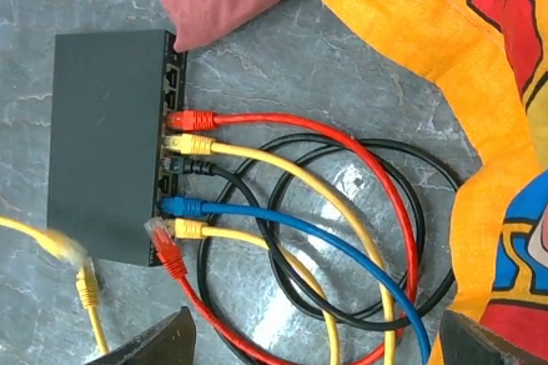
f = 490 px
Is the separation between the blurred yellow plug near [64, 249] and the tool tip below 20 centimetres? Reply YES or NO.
NO
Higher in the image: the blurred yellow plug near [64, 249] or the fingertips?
the blurred yellow plug near [64, 249]
